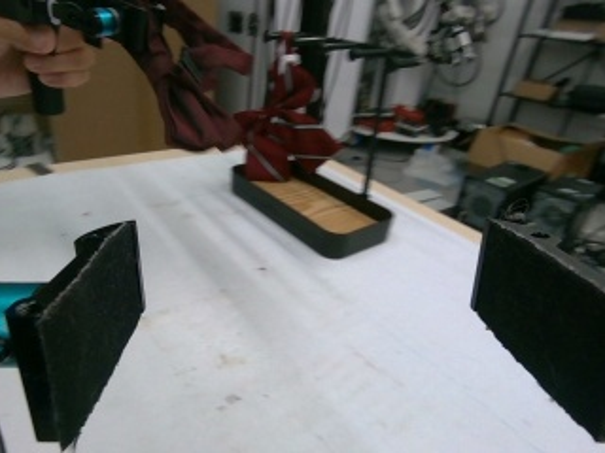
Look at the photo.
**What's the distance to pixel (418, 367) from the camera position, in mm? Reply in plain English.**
Its depth is about 301 mm.

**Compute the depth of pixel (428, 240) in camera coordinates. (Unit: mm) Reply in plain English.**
It's roughly 475 mm from the lens.

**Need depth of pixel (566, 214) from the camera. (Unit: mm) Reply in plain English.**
The depth is 1557 mm.

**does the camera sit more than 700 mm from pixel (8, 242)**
No

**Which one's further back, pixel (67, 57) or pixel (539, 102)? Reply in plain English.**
Pixel (539, 102).

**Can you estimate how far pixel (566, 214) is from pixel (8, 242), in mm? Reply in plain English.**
About 1707 mm, straight-line.

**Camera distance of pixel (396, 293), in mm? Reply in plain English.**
Pixel (396, 293) sits about 377 mm away.

